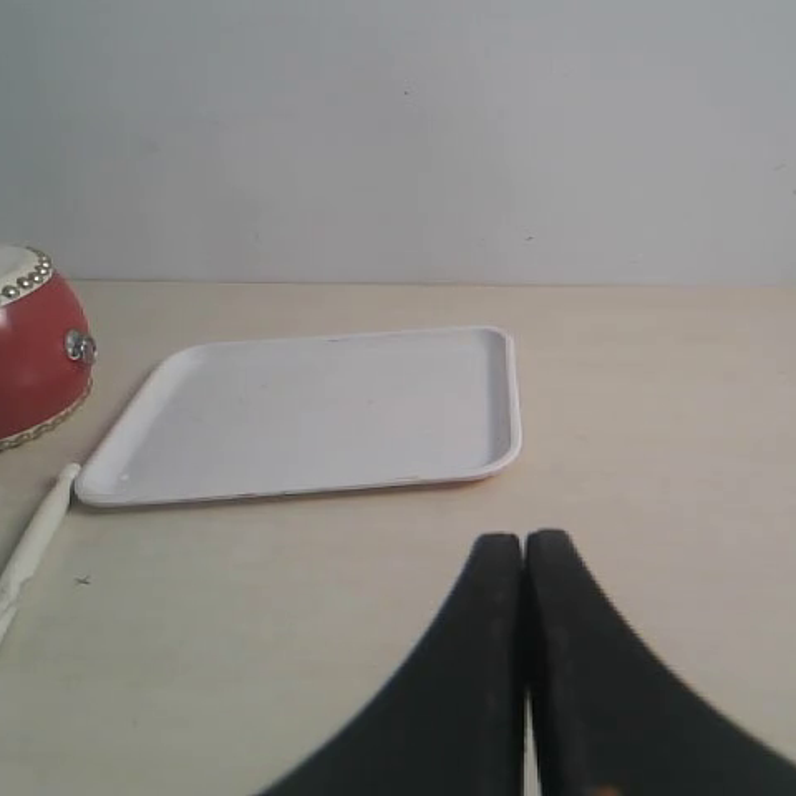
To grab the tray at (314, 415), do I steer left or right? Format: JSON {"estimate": "left"}
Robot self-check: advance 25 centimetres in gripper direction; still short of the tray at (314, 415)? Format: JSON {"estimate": true}
